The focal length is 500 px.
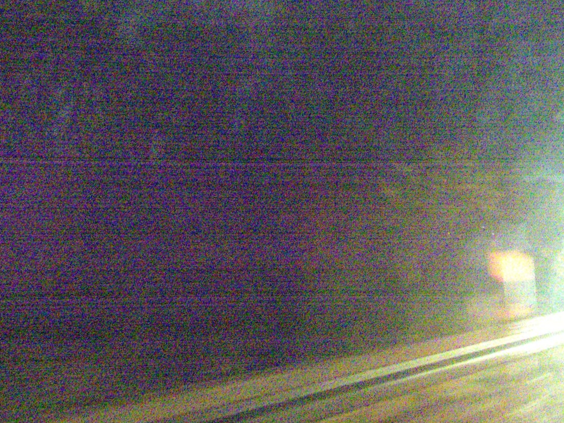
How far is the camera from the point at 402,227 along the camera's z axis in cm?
948

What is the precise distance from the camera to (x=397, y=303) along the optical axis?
771 cm

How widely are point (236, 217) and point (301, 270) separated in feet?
3.90

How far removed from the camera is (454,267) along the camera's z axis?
810cm

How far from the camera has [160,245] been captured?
21.4 ft

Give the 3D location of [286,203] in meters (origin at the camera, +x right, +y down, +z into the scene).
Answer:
(0.07, -0.11, 7.22)

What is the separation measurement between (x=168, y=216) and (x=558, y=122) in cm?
4623

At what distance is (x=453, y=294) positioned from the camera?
831 cm

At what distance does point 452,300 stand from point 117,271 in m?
5.69

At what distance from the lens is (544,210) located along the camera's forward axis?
35.1 feet

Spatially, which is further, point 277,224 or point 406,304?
point 406,304

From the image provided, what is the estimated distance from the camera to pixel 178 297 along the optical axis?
5.93 metres

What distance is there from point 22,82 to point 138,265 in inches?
167

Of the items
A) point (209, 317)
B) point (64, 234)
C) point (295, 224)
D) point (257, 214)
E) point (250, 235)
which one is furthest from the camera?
point (209, 317)

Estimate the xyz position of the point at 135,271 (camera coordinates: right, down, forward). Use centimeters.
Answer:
(-181, 74, 661)

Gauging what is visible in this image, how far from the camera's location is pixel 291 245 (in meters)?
8.23

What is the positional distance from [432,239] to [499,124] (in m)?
46.0

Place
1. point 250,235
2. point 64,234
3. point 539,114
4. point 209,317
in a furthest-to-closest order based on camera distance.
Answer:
1. point 539,114
2. point 209,317
3. point 250,235
4. point 64,234

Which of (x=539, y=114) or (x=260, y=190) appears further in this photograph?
(x=539, y=114)

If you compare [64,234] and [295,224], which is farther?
[295,224]

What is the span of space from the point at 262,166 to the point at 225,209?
3.13ft

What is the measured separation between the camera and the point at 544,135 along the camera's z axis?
4424 cm

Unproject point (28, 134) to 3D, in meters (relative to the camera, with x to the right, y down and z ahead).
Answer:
(-3.65, -1.07, 7.93)
